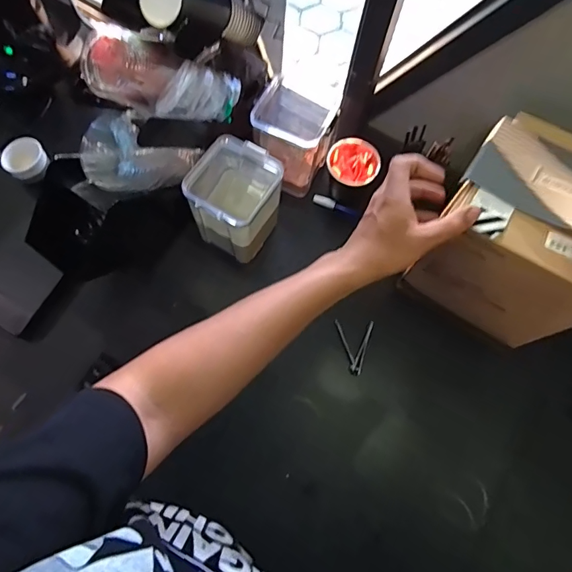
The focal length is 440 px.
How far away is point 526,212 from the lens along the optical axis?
47.0 cm

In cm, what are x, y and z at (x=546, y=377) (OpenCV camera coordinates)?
(36.2, 11.9, 67.9)

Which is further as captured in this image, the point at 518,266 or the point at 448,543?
the point at 448,543

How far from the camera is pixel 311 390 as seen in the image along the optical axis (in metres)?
0.663

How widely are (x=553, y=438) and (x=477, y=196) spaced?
0.369m

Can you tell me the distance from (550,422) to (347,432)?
0.270 meters

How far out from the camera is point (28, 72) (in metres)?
0.751

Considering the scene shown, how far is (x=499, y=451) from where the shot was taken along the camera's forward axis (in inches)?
25.80

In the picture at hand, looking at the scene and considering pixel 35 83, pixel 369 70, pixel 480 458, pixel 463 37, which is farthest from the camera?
pixel 35 83

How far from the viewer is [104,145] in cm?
52.4

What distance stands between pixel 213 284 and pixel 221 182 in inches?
7.02

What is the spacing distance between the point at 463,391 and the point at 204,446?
0.376 metres

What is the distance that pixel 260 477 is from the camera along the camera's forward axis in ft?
1.993

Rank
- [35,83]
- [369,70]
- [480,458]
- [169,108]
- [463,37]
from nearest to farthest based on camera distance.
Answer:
[169,108], [463,37], [369,70], [480,458], [35,83]

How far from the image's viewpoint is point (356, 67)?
0.591 metres

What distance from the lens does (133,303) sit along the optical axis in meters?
0.730

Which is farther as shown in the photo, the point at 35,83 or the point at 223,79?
the point at 35,83

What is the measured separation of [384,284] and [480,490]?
28.6 cm

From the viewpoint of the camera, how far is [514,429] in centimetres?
66.5

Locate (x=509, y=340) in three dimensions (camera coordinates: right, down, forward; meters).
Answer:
(0.284, 0.062, 0.611)

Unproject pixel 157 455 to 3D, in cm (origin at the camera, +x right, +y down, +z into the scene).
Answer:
(-10.6, 13.4, 37.8)

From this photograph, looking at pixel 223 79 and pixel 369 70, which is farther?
pixel 369 70

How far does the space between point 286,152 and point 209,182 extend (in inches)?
6.82
